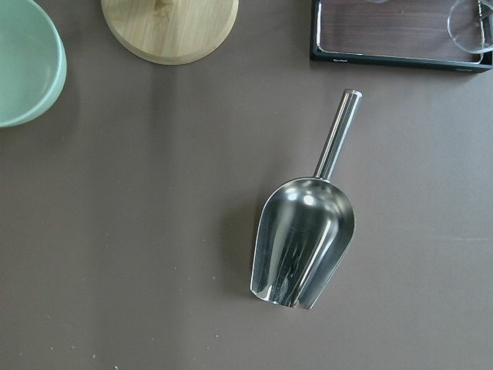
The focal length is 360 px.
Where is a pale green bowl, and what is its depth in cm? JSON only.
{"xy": [23, 62], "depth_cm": 37.4}
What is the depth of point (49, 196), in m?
0.38
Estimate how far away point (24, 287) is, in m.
0.38
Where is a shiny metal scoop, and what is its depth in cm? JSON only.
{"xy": [301, 238], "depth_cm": 37.6}
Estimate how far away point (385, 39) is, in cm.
40.6
